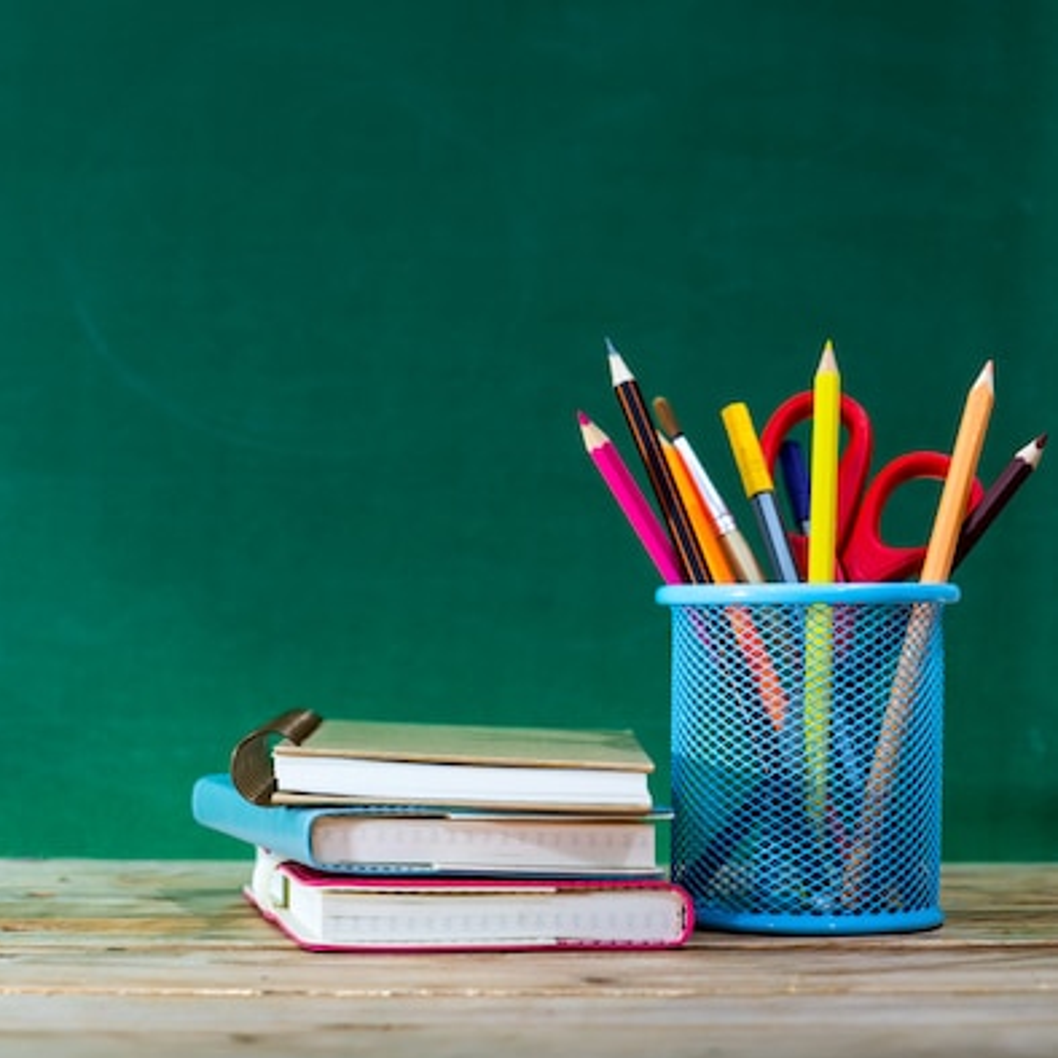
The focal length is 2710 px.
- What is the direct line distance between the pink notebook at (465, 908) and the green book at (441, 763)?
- 4.1 cm
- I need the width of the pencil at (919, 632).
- 0.6 cm
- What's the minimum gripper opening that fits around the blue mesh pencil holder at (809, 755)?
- 7.9 cm
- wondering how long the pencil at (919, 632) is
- 16.1 cm
